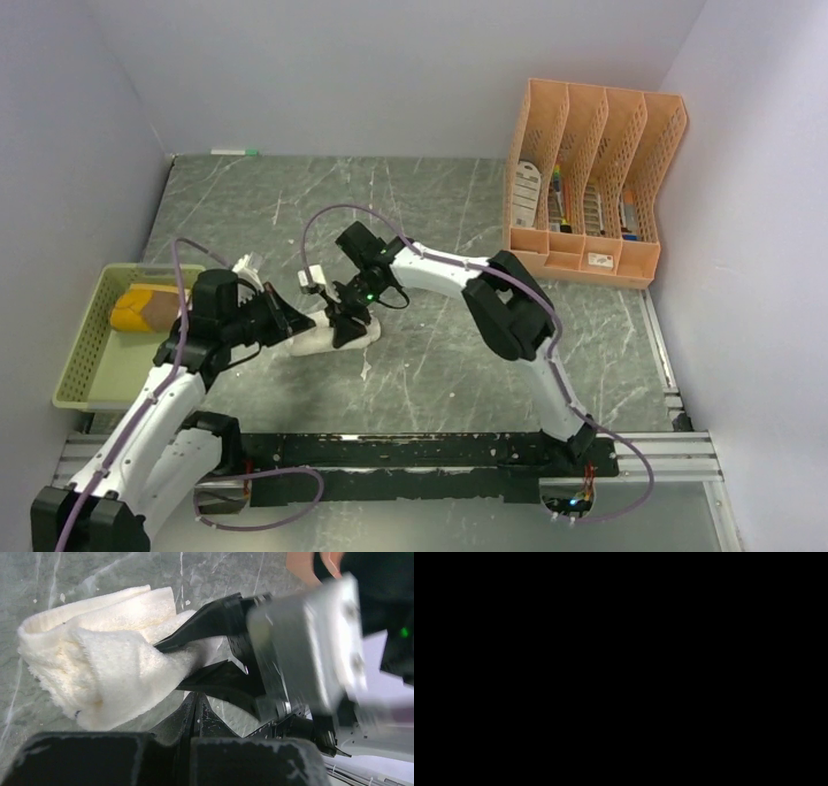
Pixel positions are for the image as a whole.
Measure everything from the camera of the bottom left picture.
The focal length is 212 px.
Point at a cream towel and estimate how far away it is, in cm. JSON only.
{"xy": [97, 659], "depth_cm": 14.8}
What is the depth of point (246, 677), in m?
0.169
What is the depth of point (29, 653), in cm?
15.4
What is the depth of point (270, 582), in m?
0.431
